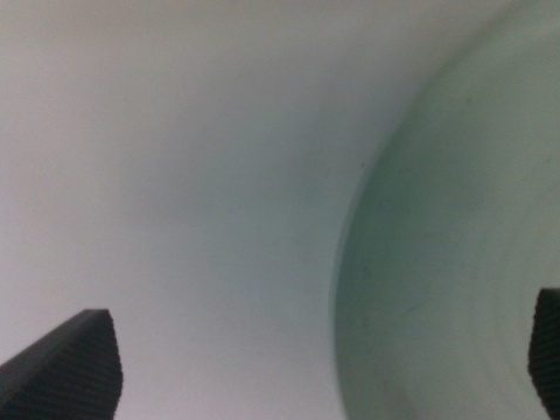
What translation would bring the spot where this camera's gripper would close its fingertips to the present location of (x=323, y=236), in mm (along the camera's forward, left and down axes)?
(26, -4, -24)

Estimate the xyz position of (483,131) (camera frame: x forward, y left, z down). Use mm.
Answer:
(137, -53, -21)

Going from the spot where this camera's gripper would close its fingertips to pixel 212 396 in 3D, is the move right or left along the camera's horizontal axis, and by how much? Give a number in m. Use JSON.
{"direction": "left", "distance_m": 0.028}

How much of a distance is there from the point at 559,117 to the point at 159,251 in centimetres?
11.3

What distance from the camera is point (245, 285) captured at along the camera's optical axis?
0.487 ft

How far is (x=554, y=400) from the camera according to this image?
0.11m

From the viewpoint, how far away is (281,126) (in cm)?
14.0

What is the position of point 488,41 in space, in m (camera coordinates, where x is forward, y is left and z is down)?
(0.133, -0.053, -0.043)

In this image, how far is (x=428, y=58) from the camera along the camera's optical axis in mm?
135

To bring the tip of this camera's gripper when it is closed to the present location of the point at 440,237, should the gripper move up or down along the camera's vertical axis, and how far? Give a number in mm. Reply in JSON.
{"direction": "up", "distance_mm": 24}

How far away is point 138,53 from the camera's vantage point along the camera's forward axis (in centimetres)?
13.8

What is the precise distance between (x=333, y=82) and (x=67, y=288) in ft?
0.30

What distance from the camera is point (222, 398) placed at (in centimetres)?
15.5

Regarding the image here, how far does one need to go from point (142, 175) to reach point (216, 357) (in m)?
0.06

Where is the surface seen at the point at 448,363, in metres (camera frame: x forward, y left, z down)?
(0.150, -0.048, 0.044)

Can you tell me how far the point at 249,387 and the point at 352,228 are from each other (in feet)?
0.18

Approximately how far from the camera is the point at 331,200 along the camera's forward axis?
143 millimetres

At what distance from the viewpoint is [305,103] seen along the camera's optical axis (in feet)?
0.45

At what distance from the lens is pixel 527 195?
14.0 cm

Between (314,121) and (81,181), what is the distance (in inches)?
2.55

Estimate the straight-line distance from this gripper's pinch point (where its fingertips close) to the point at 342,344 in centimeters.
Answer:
3.5

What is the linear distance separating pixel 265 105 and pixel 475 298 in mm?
79
